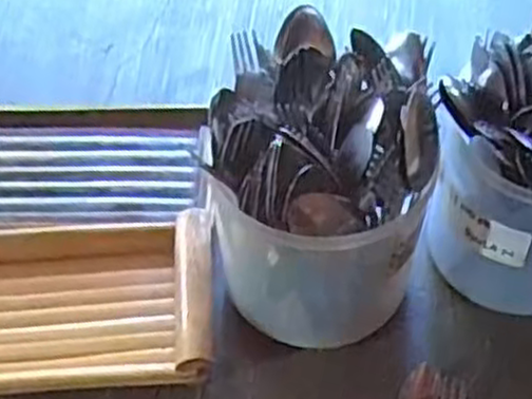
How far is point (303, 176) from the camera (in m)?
0.450
